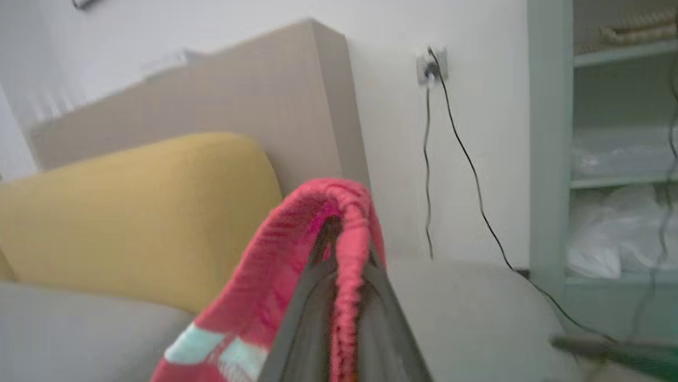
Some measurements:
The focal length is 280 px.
**Distance of the spot at <192, 180> from the lens?**
About 579 millimetres.

**Along the viewing direction, how far away is the wall socket near <430, 67>?**
About 902 millimetres.

**Could you estimate how far the yellow back cushion near <126, 214> is from the camera?**
About 629 millimetres.

